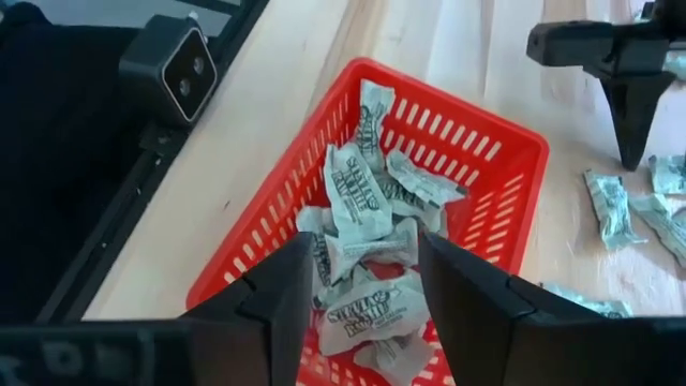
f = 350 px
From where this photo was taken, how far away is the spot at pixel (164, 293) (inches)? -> 7.1 inches
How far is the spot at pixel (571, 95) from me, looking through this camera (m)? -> 0.271 metres
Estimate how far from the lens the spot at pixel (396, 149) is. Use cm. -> 22.0 centimetres
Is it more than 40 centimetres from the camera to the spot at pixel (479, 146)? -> No
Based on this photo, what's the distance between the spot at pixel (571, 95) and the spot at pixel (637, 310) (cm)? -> 16.0 centimetres
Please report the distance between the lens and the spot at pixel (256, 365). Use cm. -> 5.3 centimetres
